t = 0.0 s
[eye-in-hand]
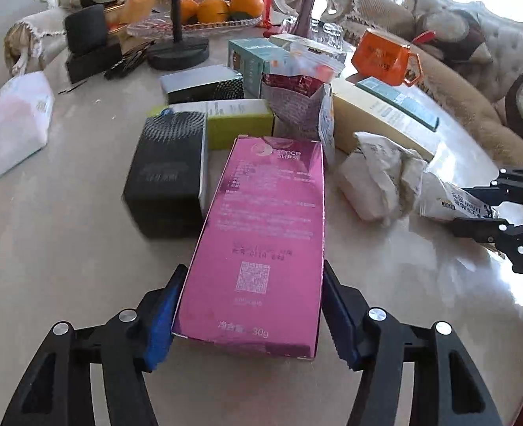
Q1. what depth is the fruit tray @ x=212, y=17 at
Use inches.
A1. 14.0 in

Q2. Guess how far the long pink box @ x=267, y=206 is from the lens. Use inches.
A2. 4.7 in

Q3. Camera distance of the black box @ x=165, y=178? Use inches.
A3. 4.3 in

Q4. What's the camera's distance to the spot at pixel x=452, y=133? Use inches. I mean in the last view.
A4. 10.7 in

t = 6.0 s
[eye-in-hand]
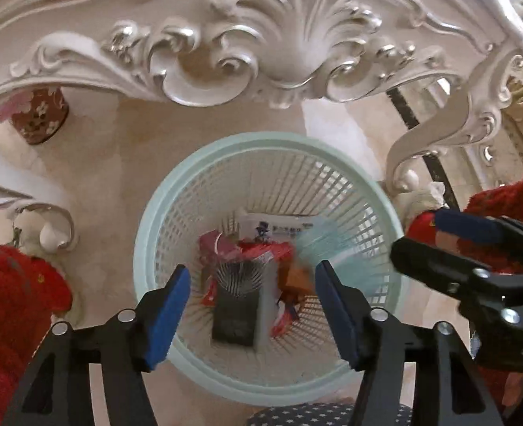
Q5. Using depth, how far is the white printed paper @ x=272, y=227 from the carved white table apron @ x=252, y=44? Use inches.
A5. 9.0 in

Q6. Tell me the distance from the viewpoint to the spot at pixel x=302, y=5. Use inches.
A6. 4.2 in

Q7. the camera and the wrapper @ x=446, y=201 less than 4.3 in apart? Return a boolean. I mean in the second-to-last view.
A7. false

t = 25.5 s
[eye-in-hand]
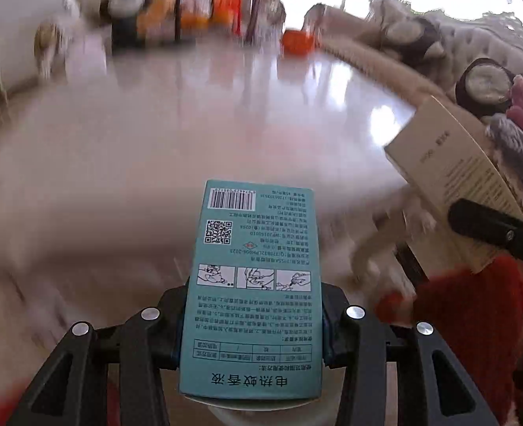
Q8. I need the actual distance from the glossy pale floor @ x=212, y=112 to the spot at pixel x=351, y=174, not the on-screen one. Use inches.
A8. 6.4 in

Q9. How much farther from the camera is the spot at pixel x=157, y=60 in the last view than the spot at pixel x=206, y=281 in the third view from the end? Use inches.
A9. 12.3 in

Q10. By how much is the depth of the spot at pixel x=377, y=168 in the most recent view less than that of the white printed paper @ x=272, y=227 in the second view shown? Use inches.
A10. 3.6 in

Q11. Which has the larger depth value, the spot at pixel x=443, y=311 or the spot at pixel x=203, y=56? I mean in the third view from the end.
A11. the spot at pixel x=203, y=56

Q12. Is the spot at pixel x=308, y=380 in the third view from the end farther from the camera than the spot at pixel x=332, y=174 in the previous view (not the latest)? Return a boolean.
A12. false

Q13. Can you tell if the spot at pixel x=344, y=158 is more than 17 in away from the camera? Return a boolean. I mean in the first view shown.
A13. false

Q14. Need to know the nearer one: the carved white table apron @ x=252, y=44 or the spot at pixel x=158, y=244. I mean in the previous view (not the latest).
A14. the carved white table apron @ x=252, y=44

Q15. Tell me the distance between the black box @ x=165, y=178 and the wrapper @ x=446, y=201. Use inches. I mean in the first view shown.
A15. 7.6 in

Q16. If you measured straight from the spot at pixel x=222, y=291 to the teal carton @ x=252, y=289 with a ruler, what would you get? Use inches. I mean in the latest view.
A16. 0.4 in

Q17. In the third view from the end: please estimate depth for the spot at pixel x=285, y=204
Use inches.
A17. 4.8 in

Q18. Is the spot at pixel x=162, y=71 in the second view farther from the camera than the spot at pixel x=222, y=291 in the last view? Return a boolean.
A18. true

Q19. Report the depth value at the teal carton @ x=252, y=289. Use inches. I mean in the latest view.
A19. 3.3 in

